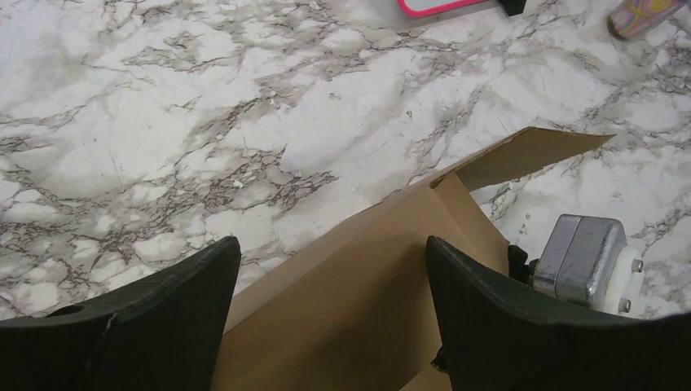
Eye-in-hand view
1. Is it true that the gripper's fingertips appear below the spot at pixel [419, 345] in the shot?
no
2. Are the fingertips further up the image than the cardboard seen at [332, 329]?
yes
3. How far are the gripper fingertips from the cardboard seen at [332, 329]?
about 0.035 m
